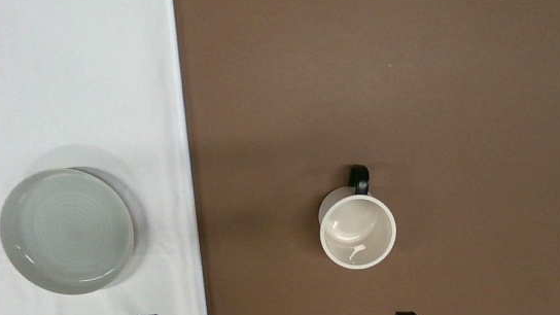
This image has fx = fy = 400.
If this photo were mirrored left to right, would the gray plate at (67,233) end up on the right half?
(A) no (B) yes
B
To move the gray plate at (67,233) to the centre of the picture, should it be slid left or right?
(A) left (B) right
B
